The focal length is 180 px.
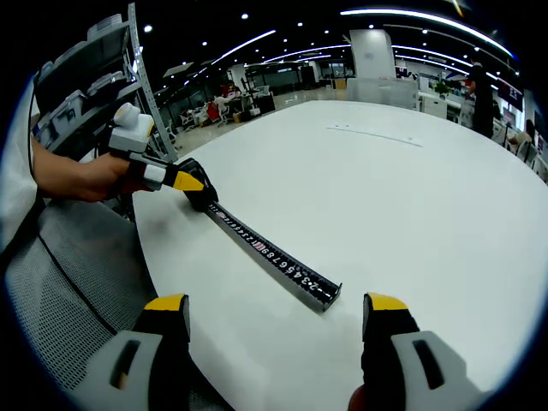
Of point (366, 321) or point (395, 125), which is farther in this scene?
point (395, 125)

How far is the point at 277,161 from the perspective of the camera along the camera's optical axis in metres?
0.386

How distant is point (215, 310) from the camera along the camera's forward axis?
0.163 metres

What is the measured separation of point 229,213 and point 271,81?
6.623 meters

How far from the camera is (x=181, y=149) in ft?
11.835

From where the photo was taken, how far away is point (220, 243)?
23.6cm

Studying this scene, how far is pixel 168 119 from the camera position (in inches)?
180.56

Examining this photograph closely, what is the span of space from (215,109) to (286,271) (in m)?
5.529

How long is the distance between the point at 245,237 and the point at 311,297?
108mm

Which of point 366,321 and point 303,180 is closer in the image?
point 366,321

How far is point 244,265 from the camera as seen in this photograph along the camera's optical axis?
202 millimetres

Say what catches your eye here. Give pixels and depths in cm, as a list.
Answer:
- black tape measure (199, 195): 28.5 cm
- hook (327, 295): 14.1 cm

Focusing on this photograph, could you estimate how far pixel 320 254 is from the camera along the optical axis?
192 mm

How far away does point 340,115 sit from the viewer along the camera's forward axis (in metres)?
0.622

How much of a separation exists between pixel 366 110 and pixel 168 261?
896 millimetres

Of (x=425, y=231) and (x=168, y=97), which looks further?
(x=168, y=97)

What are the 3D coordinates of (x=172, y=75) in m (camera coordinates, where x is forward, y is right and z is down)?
(3.867, -3.402, -4.429)

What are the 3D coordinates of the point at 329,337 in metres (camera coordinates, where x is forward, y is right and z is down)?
(0.124, 0.045, 0.108)
